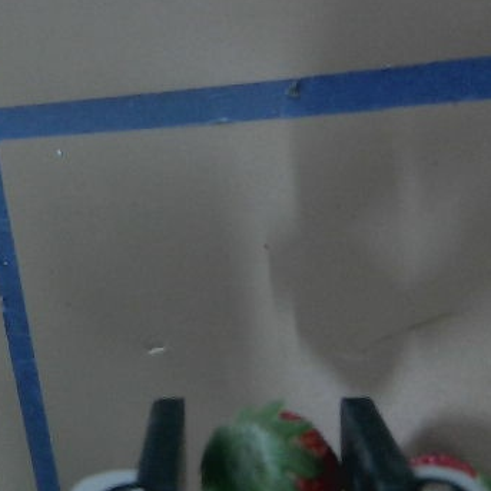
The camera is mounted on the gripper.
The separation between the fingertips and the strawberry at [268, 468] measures 20 mm.
